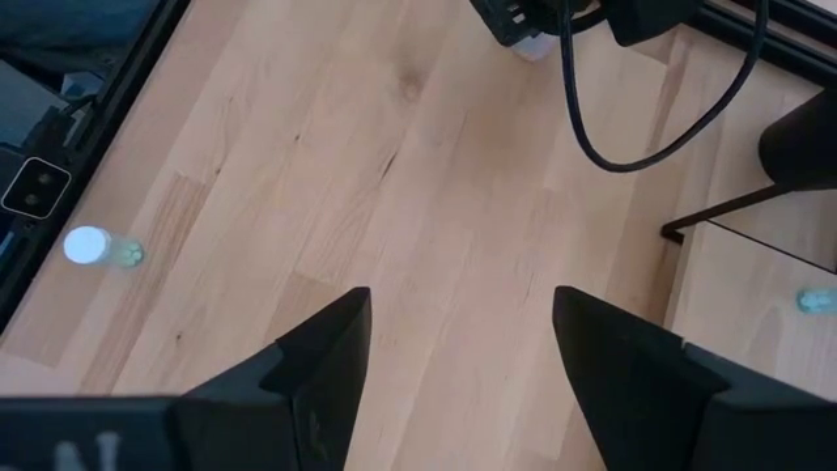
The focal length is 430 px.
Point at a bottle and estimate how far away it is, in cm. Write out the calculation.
Location: (94, 247)
Edges: (64, 244), (143, 249)
Span in pixels = √((143 - 64)² + (249 - 244)²) = 79 px
True span ≈ 6.0 cm
Distance = focal length · true span / span in pixels = 430 · 6.0 / 79 = 32.7 cm
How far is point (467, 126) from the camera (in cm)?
42.0
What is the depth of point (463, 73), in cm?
42.9
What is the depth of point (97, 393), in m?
0.343
